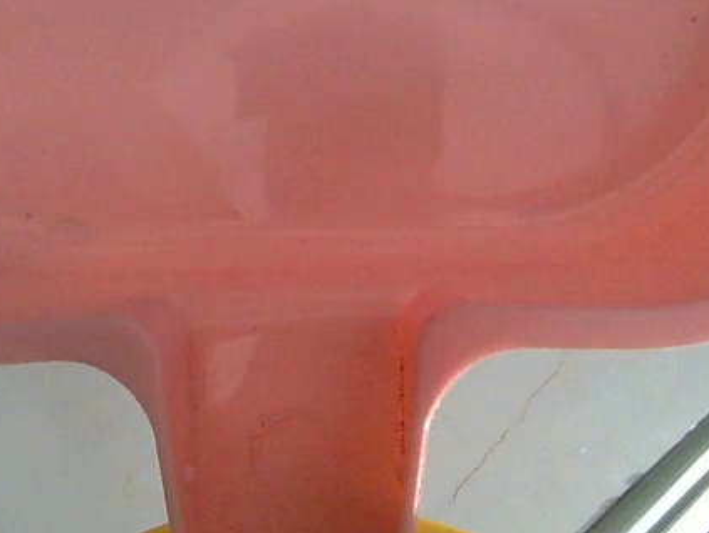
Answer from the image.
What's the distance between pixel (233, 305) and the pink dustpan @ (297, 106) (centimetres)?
4 centimetres.
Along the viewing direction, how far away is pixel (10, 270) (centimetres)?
7 centimetres.
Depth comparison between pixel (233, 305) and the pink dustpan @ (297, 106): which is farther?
The pink dustpan @ (297, 106).
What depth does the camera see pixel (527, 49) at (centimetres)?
9 centimetres.
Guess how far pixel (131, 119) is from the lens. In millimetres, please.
87 millimetres.
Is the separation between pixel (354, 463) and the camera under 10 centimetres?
Yes.
